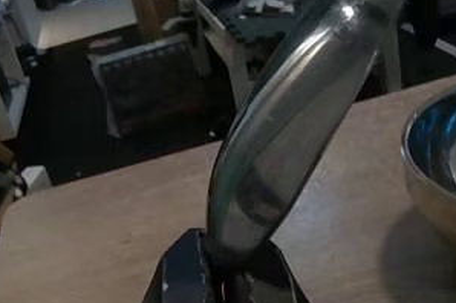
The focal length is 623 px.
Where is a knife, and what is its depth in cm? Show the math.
Pixel: (317, 75)
Opposite edges: (280, 43), (359, 90)
Size in the image = √((359 − 280)² + (90 − 43)²) = 92 px
True size ≈ 1.2 cm
Distance = focal length × true size ÷ size in the image = 623 × 1.2 ÷ 92 = 8.1 cm
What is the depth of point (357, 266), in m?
0.36
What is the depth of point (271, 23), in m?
1.55
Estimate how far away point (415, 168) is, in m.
0.32
